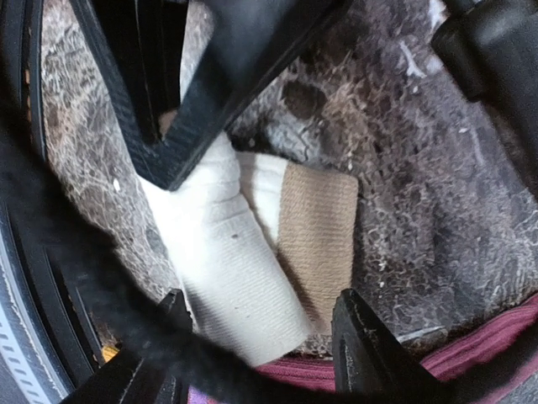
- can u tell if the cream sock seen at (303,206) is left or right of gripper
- Right.
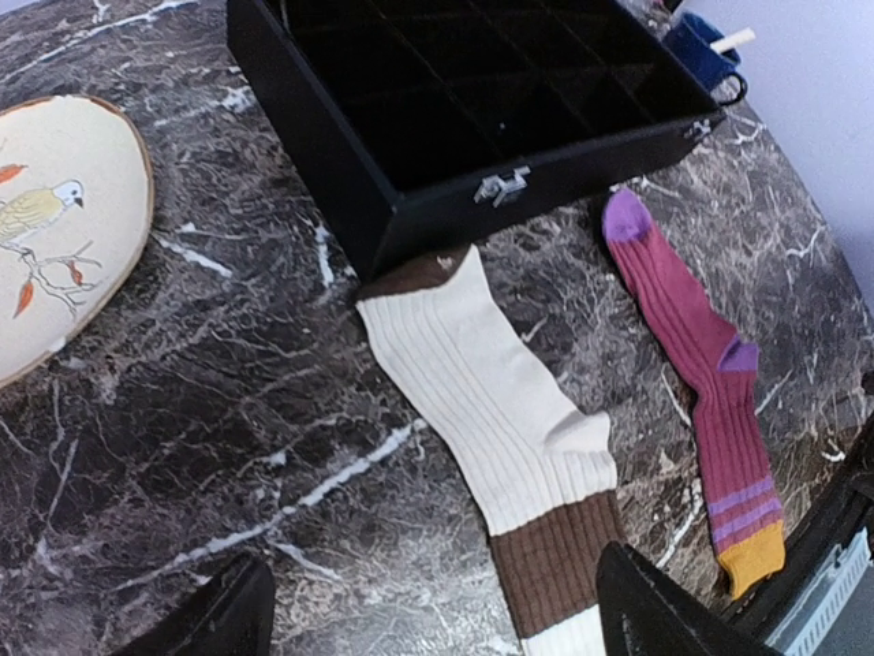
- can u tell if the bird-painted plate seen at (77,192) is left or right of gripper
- Left.
